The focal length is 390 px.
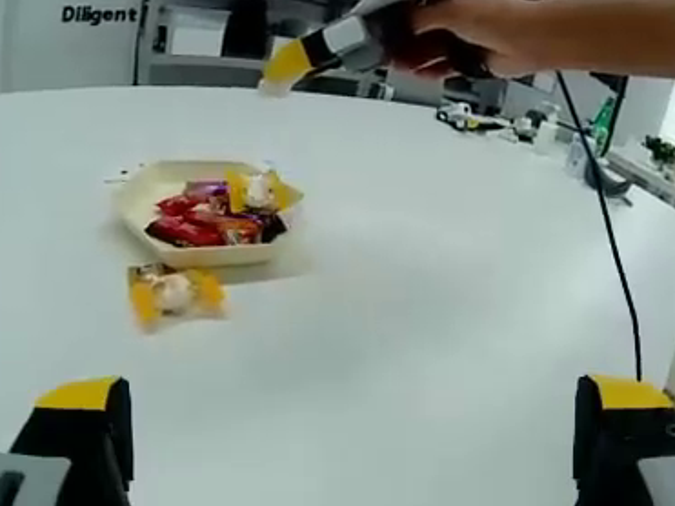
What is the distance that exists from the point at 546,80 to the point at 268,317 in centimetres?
496.8

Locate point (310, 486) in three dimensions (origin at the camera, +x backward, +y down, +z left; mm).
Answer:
(-198, 140, 17)

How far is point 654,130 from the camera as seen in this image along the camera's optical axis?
12.681ft

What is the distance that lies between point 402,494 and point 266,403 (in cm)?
10.8

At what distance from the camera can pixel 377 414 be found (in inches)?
10.02

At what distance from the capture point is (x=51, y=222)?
337mm

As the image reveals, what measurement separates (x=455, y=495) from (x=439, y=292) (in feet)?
0.748

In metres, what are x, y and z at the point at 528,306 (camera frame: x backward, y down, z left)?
(-0.403, 0.066, -0.219)

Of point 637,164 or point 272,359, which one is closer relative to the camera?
point 272,359

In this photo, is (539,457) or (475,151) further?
(475,151)

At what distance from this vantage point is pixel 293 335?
304 millimetres

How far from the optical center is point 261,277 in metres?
0.357

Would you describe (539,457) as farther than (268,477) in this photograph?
Yes

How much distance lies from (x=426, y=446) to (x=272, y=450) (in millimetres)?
103

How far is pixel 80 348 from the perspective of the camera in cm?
23.2

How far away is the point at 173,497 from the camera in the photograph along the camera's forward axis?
0.170 m

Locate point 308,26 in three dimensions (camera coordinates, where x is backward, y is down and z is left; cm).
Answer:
(-232.4, -155.3, 21.8)

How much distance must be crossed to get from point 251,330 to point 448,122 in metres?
1.175

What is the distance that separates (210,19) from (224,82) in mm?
634

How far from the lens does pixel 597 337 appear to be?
0.370 m

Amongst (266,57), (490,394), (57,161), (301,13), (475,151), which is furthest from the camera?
(301,13)

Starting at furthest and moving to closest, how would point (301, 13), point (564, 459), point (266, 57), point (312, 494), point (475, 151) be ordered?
point (301, 13) → point (266, 57) → point (475, 151) → point (564, 459) → point (312, 494)

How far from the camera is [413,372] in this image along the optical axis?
29.6 centimetres
